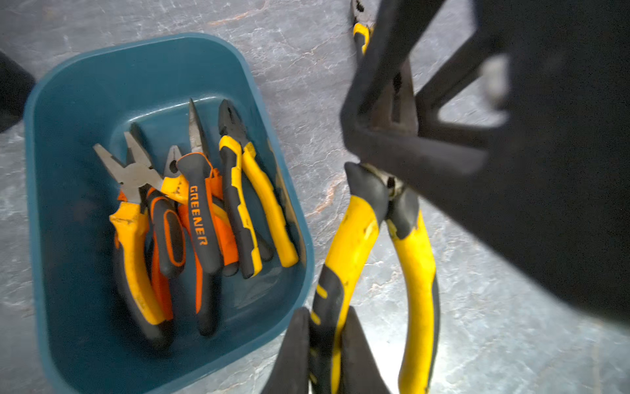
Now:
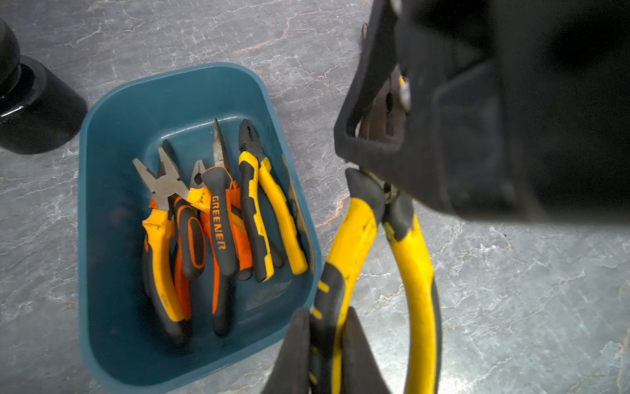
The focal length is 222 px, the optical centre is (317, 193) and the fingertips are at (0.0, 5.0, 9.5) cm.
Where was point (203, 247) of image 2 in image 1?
[182, 242]
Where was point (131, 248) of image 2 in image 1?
[97, 245]
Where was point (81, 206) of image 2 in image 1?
[32, 200]
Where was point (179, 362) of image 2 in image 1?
[161, 368]
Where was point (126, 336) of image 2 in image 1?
[97, 343]
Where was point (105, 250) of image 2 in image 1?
[66, 249]
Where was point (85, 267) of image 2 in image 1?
[40, 269]
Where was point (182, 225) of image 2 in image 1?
[157, 219]
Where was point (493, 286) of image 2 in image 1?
[483, 270]
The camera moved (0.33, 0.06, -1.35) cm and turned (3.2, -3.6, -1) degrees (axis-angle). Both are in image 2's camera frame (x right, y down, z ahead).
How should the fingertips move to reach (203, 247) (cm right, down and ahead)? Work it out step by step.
Match in image 1: (182, 242)
Lens distortion: small
Without the rotation = (182, 242) rotated by (-3.2, 3.6, 1) degrees = (198, 251)
Disparity in x = 198 - 203 = -5 px, too small to triangulate
Depth by eye ≈ 19.5 cm
Right of the camera ≈ -10.1 cm
Down from the camera ≈ 4.4 cm
Offset = (right, down, depth) - fingertips = (-10.1, 4.4, 19.5) - (0.0, 5.0, 9.5) = (-10.1, -0.6, 10.0) cm
Between the fingers? no
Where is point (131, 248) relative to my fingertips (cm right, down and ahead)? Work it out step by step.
Match in image 1: (97, 245)
Lens distortion: small, but non-square pixels can throw off triangulation
Depth by eye ≈ 19.6 cm
Right of the camera ≈ -16.6 cm
Down from the camera ≈ 4.5 cm
Offset = (right, down, depth) - fingertips = (-16.6, 4.5, 19.6) - (0.0, 5.0, 9.5) = (-16.6, -0.5, 10.1) cm
Between the fingers? no
